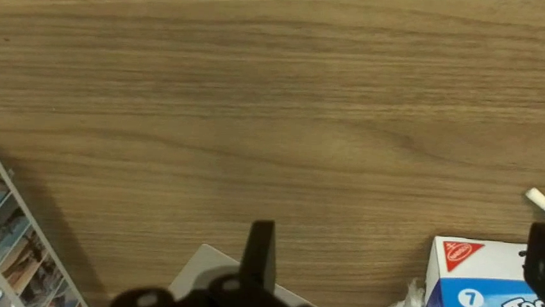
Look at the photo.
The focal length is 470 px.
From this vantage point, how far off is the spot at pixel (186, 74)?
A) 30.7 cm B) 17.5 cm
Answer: A)
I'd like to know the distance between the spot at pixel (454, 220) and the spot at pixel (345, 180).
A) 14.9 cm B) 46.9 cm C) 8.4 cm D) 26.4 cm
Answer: C)
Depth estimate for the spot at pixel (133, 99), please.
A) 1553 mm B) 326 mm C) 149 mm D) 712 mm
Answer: B)
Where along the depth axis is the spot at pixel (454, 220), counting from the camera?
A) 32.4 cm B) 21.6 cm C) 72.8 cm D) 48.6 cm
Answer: A)
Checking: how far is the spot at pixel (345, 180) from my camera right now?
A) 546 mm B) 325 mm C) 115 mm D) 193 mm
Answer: B)
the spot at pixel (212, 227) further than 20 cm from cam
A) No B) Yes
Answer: B)
